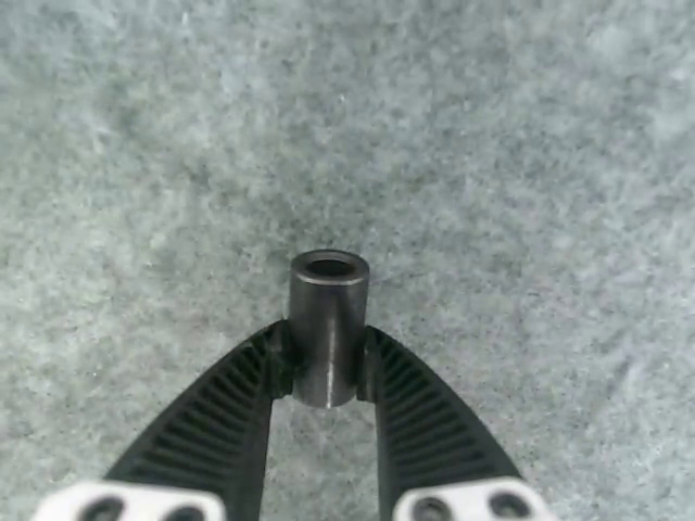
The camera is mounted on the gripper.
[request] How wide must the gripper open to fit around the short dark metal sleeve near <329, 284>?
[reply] 1.8 centimetres.
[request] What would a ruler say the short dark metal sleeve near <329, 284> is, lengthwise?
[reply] 3.9 centimetres.
